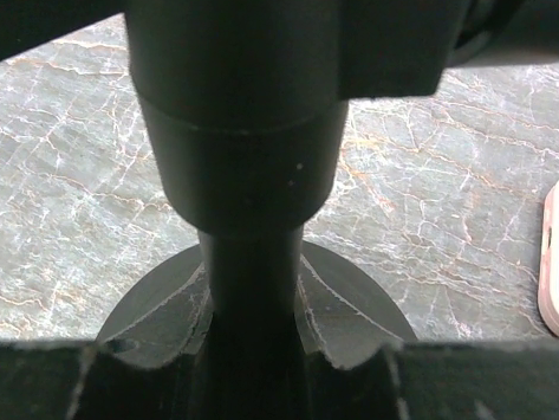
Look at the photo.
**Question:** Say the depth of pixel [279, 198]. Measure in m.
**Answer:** 0.061 m

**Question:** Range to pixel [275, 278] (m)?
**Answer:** 0.081 m

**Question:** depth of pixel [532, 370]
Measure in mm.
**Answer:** 34 mm

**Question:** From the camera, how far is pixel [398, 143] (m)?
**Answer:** 0.220 m

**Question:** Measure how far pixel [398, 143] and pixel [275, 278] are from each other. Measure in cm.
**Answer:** 15.6 cm

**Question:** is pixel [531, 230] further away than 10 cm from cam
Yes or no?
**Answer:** yes

